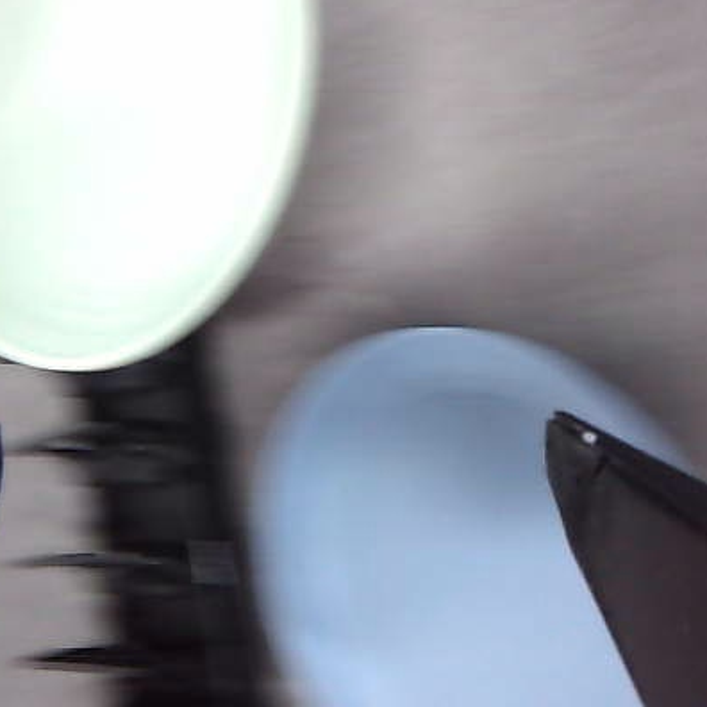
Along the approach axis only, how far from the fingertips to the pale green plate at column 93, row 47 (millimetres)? 209mm
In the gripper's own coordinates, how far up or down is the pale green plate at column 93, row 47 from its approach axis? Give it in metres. up 0.046m
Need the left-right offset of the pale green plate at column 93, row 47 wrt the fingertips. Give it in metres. left 0.070m
